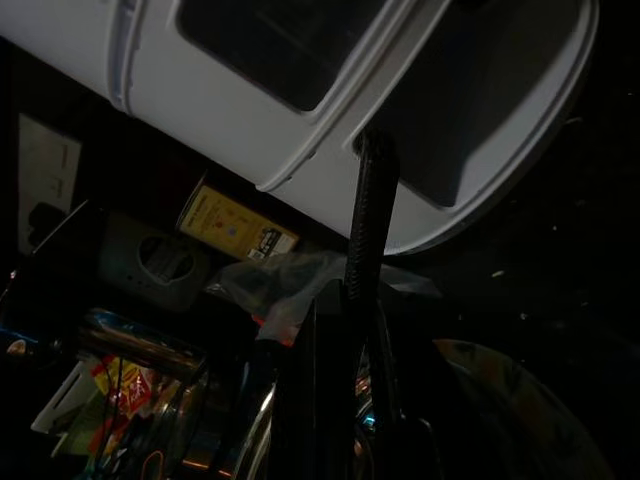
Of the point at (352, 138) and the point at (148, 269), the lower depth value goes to the point at (352, 138).
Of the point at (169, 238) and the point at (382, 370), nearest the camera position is the point at (382, 370).
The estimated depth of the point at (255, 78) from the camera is 200mm.
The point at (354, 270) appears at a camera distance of 94mm.
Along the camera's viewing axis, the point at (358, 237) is 93mm out.
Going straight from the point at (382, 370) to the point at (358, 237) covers 30mm.
